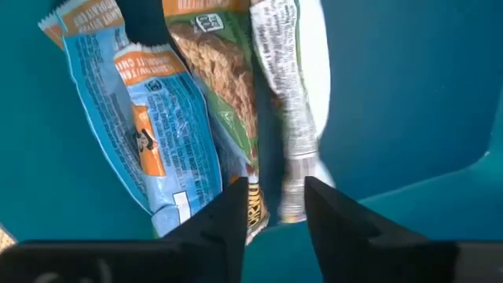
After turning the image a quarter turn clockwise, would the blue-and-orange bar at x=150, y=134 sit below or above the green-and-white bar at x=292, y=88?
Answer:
Above
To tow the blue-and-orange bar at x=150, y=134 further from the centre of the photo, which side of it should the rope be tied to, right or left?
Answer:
Left
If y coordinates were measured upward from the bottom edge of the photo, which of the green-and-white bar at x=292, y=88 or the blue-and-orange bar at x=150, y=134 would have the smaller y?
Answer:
The blue-and-orange bar
